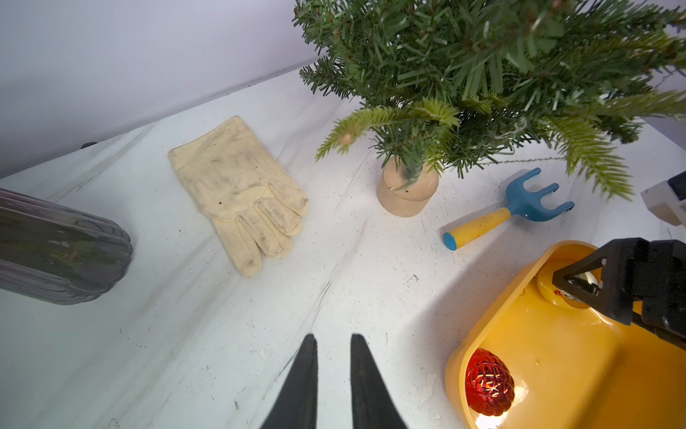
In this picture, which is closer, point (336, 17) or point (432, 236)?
point (336, 17)

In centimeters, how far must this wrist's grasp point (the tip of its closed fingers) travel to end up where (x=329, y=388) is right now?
22.7

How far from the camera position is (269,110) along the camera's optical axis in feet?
1.46

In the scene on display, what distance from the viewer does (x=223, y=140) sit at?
0.41 metres

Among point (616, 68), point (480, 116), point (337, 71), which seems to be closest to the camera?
point (616, 68)

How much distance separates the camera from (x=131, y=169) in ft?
1.28

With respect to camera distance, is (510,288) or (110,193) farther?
(110,193)

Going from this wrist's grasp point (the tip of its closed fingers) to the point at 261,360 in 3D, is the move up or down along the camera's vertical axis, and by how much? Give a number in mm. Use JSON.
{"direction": "down", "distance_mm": 115}

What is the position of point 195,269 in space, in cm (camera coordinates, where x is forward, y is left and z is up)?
(32.7, 19.3, -7.4)

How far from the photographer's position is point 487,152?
0.553 ft

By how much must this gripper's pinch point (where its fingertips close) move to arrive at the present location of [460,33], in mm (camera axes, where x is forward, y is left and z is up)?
(30, -63, 137)

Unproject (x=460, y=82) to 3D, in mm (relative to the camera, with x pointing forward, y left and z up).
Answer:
(131, -67, 66)

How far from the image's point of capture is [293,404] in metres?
0.06

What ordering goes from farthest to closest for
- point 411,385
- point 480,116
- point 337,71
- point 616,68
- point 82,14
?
point 82,14
point 411,385
point 337,71
point 480,116
point 616,68

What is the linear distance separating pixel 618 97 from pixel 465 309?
0.25 meters

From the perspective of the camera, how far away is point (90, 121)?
0.41m

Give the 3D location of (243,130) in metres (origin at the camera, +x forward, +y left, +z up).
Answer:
(0.419, 0.164, 0.131)

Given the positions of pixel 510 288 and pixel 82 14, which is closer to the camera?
pixel 510 288

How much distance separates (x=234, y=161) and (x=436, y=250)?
33.9cm

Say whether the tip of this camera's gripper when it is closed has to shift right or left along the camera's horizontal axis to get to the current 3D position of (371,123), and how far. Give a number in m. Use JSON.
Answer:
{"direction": "right", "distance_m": 0.019}

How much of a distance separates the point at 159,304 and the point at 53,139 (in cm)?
35.1

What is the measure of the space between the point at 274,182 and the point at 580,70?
33.6cm

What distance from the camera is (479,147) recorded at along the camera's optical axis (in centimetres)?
16.5

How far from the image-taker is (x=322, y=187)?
1.252 ft

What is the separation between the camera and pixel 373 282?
323mm

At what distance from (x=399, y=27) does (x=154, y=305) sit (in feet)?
1.26

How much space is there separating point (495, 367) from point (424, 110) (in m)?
0.26
